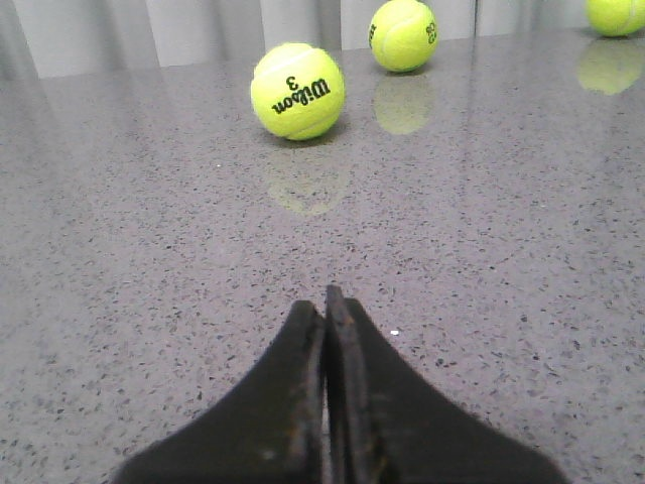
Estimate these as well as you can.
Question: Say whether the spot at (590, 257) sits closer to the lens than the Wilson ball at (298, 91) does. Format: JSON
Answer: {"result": true}

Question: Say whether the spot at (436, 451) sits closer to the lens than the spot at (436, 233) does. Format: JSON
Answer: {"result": true}

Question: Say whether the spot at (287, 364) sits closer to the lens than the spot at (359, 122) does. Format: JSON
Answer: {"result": true}

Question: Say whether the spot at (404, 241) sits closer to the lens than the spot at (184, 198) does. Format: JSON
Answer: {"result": true}

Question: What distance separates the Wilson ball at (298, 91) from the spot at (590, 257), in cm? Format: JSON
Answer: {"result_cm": 20.2}

